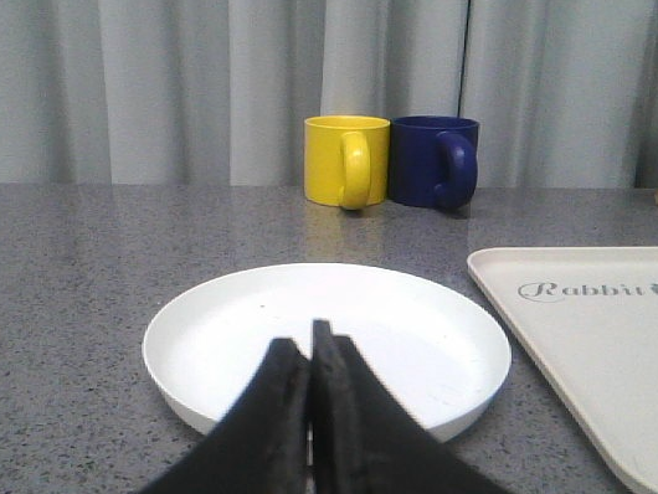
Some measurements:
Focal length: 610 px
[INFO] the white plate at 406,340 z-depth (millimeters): 345
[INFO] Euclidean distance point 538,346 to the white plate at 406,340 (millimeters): 72
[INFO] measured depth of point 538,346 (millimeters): 344
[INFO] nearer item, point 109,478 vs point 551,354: point 109,478
